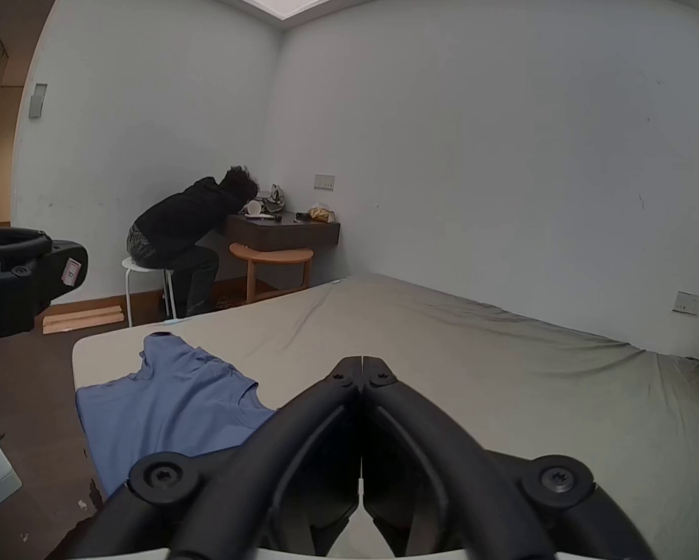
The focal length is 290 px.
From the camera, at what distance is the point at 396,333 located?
99.7cm

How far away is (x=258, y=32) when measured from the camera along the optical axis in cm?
168.2

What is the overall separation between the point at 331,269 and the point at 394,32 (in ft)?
5.297

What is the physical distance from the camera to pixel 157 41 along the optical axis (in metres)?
1.181

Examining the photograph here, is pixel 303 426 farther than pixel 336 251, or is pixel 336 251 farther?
pixel 336 251

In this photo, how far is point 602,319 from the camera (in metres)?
0.984

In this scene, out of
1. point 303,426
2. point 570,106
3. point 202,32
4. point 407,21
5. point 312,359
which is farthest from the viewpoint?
point 202,32

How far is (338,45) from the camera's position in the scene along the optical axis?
1.550 meters

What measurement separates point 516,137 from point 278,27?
2180 millimetres

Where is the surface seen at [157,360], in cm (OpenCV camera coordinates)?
(-48.8, 22.1, 62.0)

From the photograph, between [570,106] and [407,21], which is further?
[407,21]

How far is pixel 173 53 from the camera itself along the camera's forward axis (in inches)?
51.48

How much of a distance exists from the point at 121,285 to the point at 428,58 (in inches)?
96.40

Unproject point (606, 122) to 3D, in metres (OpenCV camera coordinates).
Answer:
(1.159, -0.663, 0.793)

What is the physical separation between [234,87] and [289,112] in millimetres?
504

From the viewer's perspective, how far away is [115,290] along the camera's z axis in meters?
1.587

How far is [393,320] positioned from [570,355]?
0.714 meters

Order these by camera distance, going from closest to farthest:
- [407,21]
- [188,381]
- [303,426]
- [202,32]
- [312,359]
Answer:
[303,426]
[188,381]
[312,359]
[407,21]
[202,32]

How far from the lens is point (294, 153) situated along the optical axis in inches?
76.83

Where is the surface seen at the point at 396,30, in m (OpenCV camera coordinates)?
(0.275, -1.517, 1.282)

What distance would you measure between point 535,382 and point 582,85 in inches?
51.37

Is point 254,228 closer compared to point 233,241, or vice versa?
point 254,228

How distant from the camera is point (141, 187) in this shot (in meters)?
1.545
